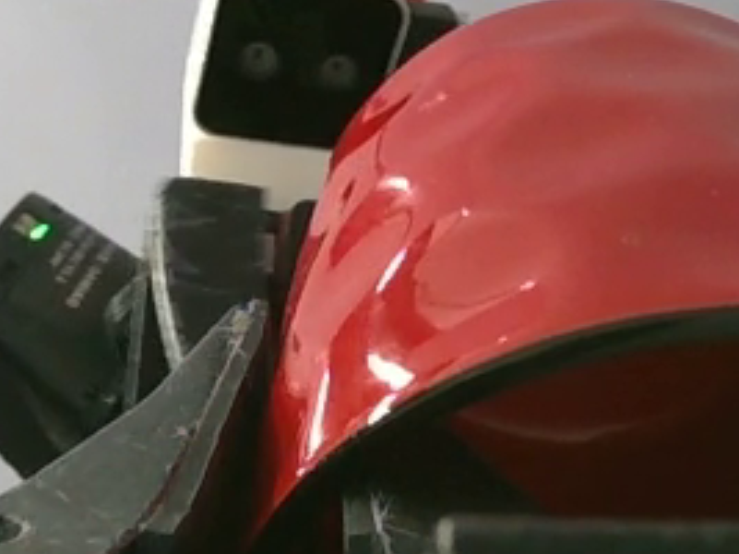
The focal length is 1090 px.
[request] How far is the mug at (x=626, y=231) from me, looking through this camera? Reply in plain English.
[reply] The camera's distance to the mug at (x=626, y=231) comes out to 3.5 in.
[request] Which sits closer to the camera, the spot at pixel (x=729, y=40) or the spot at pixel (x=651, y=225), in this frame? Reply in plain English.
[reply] In the depth comparison of the spot at pixel (x=729, y=40) and the spot at pixel (x=651, y=225), the closer one is the spot at pixel (x=651, y=225).
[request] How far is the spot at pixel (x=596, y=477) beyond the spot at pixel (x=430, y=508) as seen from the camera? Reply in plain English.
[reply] The spot at pixel (x=596, y=477) is farther from the camera than the spot at pixel (x=430, y=508) by 2.8 in.
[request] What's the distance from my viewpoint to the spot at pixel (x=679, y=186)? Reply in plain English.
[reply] The camera is separated from the spot at pixel (x=679, y=186) by 3.7 in.
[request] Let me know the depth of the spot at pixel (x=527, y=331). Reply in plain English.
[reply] In this image, the depth of the spot at pixel (x=527, y=331) is roughly 3.3 in.
